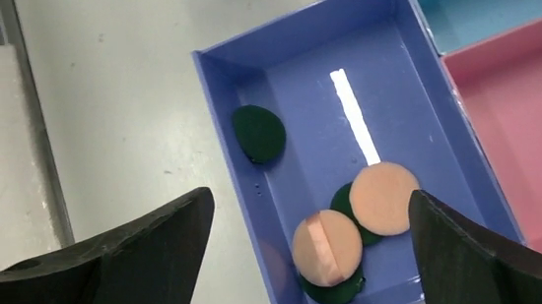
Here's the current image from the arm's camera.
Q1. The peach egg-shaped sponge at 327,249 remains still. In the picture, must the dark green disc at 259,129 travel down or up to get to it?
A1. Down.

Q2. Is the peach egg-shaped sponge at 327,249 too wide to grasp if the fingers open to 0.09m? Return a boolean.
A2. False

